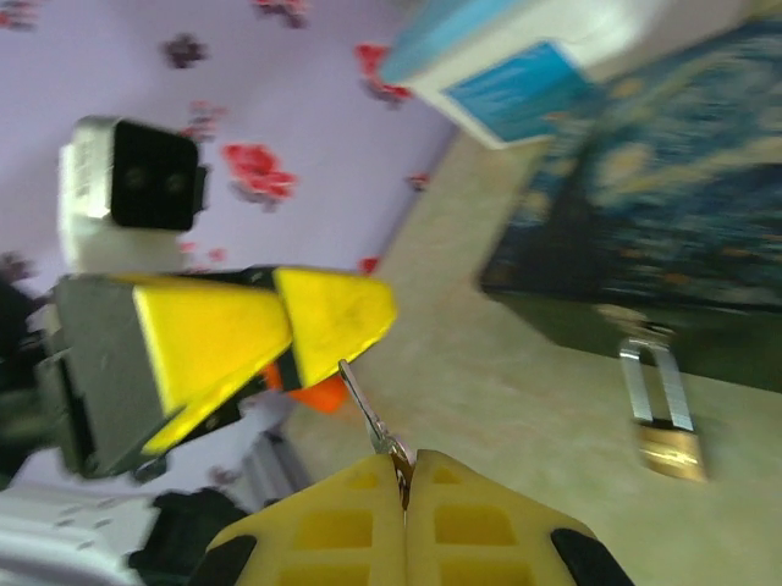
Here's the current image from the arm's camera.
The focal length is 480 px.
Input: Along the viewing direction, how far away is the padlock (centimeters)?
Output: 23.5
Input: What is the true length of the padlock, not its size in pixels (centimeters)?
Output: 7.0
